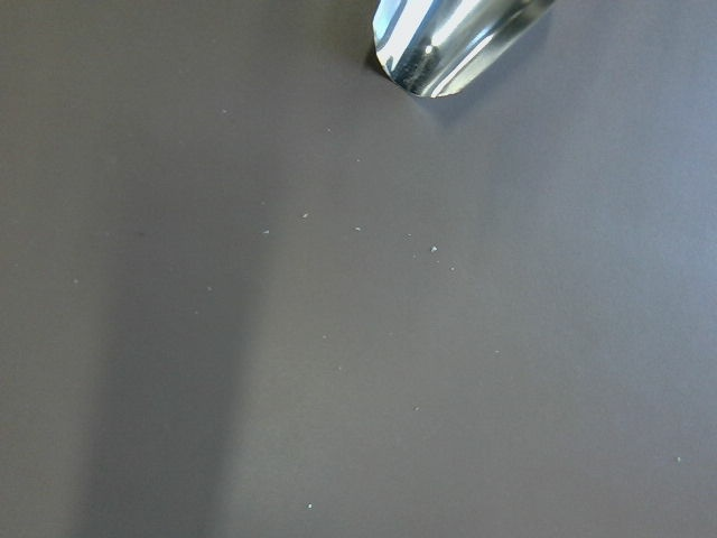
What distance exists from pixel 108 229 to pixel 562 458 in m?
0.338

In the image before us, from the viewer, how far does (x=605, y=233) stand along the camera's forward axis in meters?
0.347

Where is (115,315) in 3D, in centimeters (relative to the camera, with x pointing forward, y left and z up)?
(33.2, 15.6, -3.1)

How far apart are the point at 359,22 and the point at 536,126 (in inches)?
5.21

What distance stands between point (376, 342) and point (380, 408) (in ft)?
0.147

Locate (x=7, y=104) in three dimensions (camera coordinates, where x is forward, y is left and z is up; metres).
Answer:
(0.319, 0.218, 0.101)

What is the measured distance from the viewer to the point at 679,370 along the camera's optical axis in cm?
35.7

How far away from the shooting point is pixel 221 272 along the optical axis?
0.334 metres

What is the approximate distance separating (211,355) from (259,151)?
136 mm

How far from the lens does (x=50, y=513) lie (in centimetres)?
33.9

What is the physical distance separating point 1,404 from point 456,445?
0.298 meters

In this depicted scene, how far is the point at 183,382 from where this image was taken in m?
0.338

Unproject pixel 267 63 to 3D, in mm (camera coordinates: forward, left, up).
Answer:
(327, 59, 129)

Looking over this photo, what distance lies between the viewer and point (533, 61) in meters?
0.337

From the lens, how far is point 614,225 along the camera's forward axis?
34.7 centimetres

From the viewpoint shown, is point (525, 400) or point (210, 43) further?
point (525, 400)

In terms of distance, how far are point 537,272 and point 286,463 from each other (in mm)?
210

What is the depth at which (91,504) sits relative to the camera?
13.39 inches

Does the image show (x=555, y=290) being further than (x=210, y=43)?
Yes

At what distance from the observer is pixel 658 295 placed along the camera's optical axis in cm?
35.2

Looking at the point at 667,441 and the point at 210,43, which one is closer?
the point at 210,43
